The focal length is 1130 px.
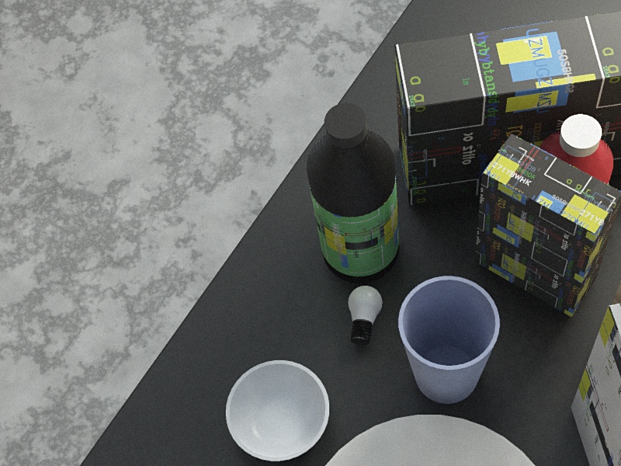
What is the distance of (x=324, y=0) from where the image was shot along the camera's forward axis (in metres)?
2.173

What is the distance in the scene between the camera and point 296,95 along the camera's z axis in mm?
2082

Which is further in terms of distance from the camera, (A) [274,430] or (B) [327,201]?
(A) [274,430]

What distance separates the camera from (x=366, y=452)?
89.6 centimetres

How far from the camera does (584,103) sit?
35.09 inches

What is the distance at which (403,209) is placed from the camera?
1009 mm

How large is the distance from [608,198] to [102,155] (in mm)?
1383

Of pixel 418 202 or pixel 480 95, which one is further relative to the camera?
pixel 418 202

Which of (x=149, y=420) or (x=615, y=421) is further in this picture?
(x=149, y=420)

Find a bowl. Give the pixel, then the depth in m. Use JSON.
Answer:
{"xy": [277, 410], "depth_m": 0.933}

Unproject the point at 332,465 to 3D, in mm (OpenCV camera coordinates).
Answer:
(17, 183, 889)

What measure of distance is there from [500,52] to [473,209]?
0.170 m

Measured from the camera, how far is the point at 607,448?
0.818 meters

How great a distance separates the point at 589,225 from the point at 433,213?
0.696 feet

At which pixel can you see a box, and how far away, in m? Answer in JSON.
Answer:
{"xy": [543, 224], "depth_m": 0.845}

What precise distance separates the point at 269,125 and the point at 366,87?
99.9cm

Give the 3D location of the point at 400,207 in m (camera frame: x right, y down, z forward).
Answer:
(0.080, -0.023, 1.010)

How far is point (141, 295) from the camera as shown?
1.931m

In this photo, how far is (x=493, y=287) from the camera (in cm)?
96.8
